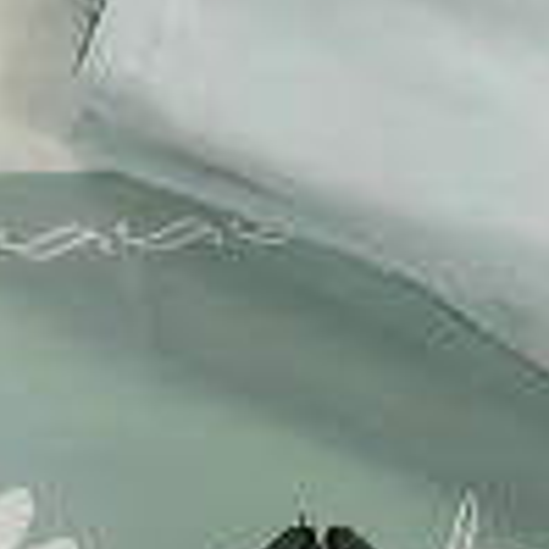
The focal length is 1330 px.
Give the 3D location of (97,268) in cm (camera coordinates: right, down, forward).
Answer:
(-4.9, -0.1, 37.5)

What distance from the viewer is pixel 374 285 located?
41.4 cm

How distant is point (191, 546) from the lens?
1.248 ft

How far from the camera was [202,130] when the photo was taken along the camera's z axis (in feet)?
1.28

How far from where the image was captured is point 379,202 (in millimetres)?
406

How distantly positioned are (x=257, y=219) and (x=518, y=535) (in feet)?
0.45

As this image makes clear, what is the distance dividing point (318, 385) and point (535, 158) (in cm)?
9.9

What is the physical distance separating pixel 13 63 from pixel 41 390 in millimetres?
89

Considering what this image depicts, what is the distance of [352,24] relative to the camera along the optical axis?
1.354ft

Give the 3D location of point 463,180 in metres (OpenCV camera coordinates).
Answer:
(0.057, -0.029, 0.407)

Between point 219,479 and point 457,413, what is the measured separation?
85 millimetres

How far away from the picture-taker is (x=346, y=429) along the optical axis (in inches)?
15.96

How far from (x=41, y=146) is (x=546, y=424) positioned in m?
0.19

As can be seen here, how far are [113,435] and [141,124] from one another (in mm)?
88

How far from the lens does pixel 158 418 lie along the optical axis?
379 mm

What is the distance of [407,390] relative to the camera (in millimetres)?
416

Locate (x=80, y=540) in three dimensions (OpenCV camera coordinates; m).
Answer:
(-0.054, 0.074, 0.367)

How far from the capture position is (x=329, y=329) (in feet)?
1.33
